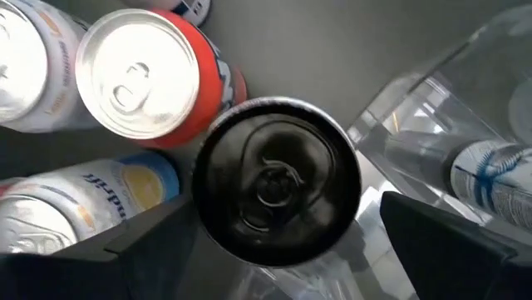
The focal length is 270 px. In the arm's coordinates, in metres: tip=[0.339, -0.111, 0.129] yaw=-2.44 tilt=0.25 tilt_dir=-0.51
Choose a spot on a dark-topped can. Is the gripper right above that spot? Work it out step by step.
Dark-topped can: at (277, 181)
Spot straight below the gripper: (291, 197)
Error right in the image ≈ -0.006 m
Error up in the image ≈ 0.007 m
Image right, in the arm's axes = (cos(yaw), sin(yaw)) = (cos(-2.44), sin(-2.44)) = (-0.764, -0.645)
Image up, in the arm's axes = (-sin(yaw), cos(yaw)) = (0.645, -0.764)
Move = error right × image right + error up × image up = -0.006 × (-0.764, -0.645) + 0.007 × (0.645, -0.764) = (0.009, -0.001) m
New position = tip + move = (0.339, -0.111) + (0.009, -0.001) = (0.348, -0.112) m
Distance to move = √(0.009² + (-0.001)²) = 0.009 m
Lined up (within 0.02 m)? 0.009 < 0.02, so yes
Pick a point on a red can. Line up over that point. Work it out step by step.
Red can: at (158, 79)
Spot straight below the gripper: (291, 197)
Error right in the image ≈ -0.057 m
Error up in the image ≈ 0.048 m
Image right, in the arm's axes = (cos(yaw), sin(yaw)) = (cos(-2.44), sin(-2.44)) = (-0.764, -0.645)
Image up, in the arm's axes = (-sin(yaw), cos(yaw)) = (0.645, -0.764)
Move = error right × image right + error up × image up = -0.057 × (-0.764, -0.645) + 0.048 × (0.645, -0.764) = (0.075, 0.000) m
New position = tip + move = (0.339, -0.111) + (0.075, 0.000) = (0.414, -0.111) m
Distance to move = √(0.075² + 0.000²) = 0.075 m
Lined up already (within 0.02 m)? 0.075 ≥ 0.02, so no
